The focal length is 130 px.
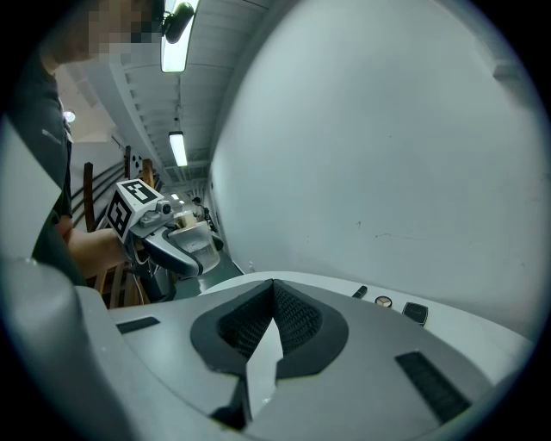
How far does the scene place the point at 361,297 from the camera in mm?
320

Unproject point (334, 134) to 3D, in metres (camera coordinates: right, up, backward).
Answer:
(0.196, 0.281, -0.368)

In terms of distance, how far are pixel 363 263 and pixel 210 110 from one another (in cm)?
232.5

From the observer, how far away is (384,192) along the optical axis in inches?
11.54

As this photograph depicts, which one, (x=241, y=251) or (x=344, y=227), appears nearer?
(x=344, y=227)

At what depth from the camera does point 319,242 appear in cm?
53.9

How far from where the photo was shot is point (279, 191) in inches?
27.83

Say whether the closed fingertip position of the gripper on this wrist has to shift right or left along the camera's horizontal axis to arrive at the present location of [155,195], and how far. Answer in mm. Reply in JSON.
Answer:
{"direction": "left", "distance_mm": 207}

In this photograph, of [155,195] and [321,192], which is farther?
[321,192]

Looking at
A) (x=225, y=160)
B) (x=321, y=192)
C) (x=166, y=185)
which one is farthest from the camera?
(x=166, y=185)

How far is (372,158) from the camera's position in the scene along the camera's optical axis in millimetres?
296

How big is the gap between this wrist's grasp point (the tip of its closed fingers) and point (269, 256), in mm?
941

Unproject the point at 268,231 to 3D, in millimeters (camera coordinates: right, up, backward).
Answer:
(-54, -88, -924)

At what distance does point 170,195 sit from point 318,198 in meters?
4.741

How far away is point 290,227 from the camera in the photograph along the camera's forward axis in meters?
0.696

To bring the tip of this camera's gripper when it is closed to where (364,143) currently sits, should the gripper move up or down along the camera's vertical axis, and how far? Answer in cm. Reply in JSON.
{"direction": "up", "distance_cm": 27.1}

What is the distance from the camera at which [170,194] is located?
3.498 meters

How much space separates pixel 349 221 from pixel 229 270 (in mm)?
2477

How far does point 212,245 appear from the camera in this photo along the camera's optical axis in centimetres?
19.7

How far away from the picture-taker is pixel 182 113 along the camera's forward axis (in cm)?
125.2

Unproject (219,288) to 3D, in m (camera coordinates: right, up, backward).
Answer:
(-0.257, -0.318, -0.522)

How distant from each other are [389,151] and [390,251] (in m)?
0.282

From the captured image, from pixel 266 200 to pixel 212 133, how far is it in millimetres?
2109

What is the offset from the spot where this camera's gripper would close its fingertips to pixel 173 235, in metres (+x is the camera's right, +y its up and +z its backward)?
(-0.150, 0.027, -0.062)

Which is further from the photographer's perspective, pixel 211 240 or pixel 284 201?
pixel 284 201

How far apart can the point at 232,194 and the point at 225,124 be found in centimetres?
84.7

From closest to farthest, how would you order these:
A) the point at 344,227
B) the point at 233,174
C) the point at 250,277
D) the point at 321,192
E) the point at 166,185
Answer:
the point at 344,227 < the point at 321,192 < the point at 250,277 < the point at 233,174 < the point at 166,185
